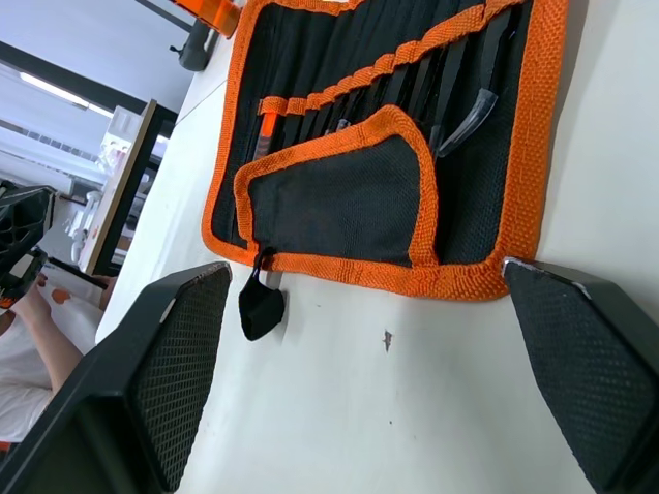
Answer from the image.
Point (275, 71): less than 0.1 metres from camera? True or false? False.
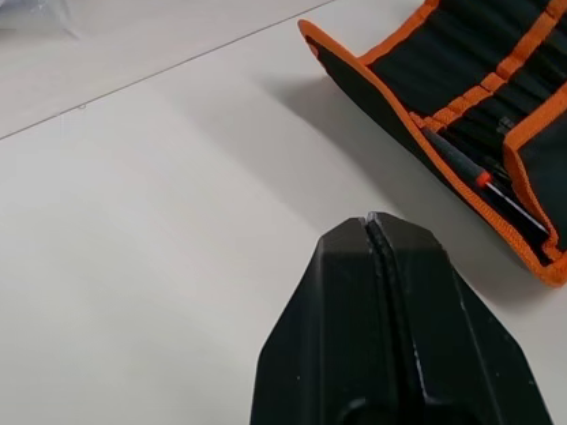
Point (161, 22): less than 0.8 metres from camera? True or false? True.
